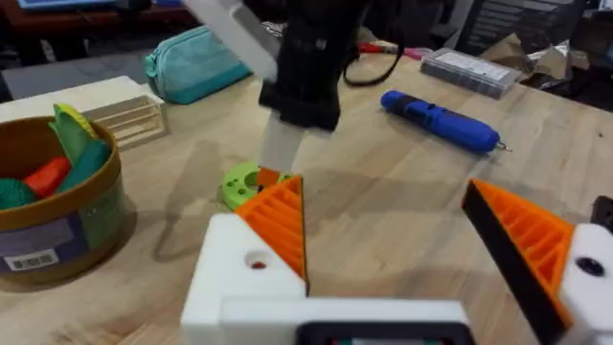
Depth-wise, of the point at (607, 118) and the point at (544, 271), the nearer is the point at (544, 271).
Between the point at (191, 24) and the point at (450, 197), the one that comes first in depth is the point at (450, 197).
Looking through the camera, the point at (51, 206) is about 26 centimetres away.
The point at (604, 264) sits 11 centimetres from the camera.
